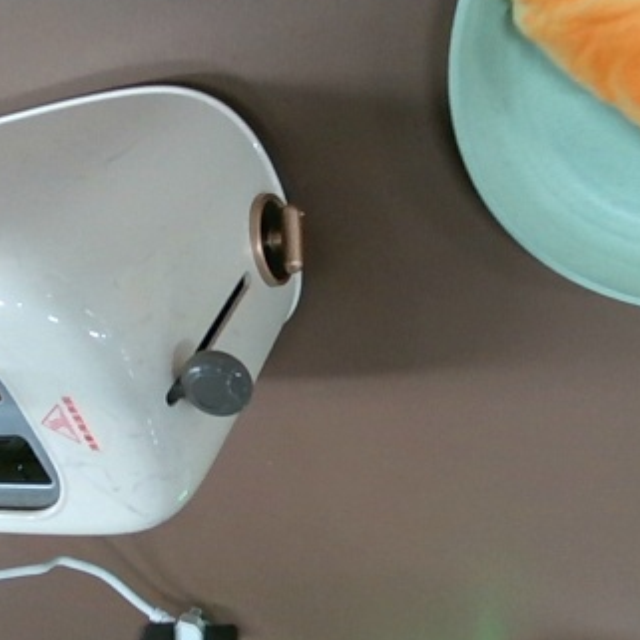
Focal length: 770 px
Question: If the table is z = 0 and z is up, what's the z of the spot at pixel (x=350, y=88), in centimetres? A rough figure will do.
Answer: 0

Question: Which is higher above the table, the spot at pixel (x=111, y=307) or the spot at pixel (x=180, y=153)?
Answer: spot at pixel (x=111, y=307)

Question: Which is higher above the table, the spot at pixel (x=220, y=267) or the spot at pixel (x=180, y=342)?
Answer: spot at pixel (x=180, y=342)

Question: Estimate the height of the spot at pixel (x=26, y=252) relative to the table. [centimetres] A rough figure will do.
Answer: 15

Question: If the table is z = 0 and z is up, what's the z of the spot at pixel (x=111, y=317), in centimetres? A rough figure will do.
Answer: 15

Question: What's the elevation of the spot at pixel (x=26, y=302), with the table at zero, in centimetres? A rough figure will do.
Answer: 16

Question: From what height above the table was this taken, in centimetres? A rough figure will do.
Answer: 32

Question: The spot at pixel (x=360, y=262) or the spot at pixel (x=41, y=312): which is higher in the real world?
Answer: spot at pixel (x=41, y=312)

